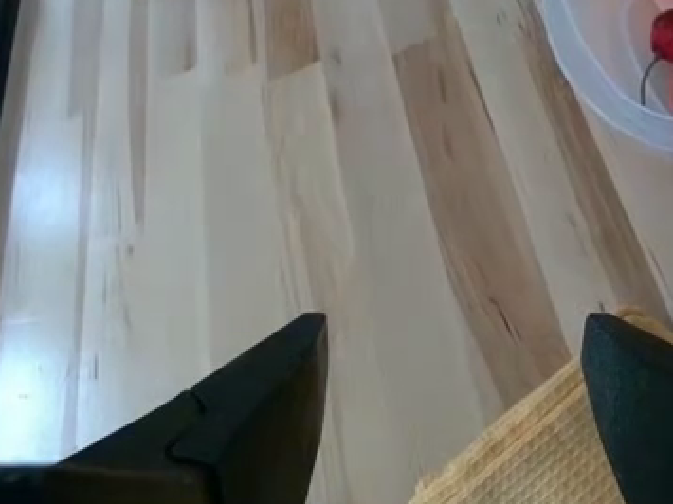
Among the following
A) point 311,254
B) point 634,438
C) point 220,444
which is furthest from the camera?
point 311,254

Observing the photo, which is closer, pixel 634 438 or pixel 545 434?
pixel 634 438

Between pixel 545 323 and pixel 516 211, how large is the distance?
59mm

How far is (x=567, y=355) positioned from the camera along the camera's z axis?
259mm

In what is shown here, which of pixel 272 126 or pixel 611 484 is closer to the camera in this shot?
pixel 611 484

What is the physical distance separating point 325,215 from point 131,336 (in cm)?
13.4

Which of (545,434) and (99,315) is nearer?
(545,434)

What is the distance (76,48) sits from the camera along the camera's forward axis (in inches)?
20.63

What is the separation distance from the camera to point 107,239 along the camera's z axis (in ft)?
1.360

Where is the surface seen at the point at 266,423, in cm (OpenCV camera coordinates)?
(-0.8, 2.0, 7.4)

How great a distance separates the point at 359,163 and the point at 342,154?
0.014 metres

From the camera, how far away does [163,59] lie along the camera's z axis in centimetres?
46.7

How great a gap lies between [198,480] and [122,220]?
0.382m

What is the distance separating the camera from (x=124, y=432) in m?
0.067

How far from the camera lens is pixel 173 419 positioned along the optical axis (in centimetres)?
6.9

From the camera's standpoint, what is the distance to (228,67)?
1.420ft

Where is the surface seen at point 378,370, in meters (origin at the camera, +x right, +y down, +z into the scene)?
(0.021, 0.057, 0.296)

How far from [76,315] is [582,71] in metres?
0.331

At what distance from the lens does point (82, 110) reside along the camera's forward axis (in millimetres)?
484

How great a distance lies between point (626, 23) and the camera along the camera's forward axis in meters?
0.308

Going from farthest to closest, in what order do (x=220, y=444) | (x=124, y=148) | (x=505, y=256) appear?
(x=124, y=148), (x=505, y=256), (x=220, y=444)

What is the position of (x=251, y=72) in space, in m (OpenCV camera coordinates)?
(-0.056, -0.121, 0.420)

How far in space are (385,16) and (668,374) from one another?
354mm
